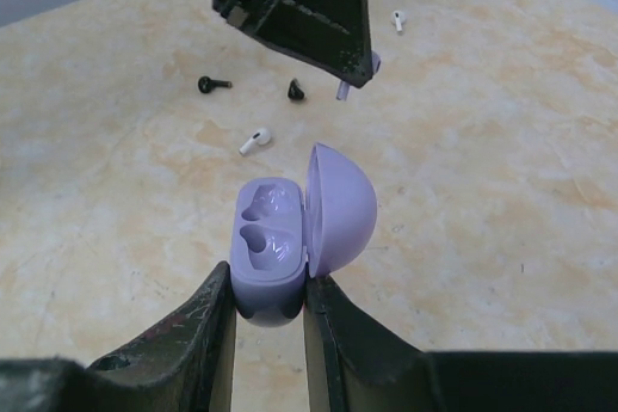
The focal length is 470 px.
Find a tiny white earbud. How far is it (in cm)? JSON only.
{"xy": [261, 136], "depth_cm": 41.0}
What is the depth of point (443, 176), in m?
0.385
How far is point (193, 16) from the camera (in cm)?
55.5
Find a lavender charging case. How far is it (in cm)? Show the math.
Pixel: (283, 234)
Endpoints: (233, 287), (356, 166)
Size in the image = √((356 − 233)² + (287 − 166)²) = 173 px
Real size ≈ 4.6 cm
Depth = focal length × real size ÷ size in the image = 470 × 4.6 ÷ 173 = 12.5 cm
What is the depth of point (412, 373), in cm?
4.0
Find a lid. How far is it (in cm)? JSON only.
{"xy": [341, 202], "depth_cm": 11.7}
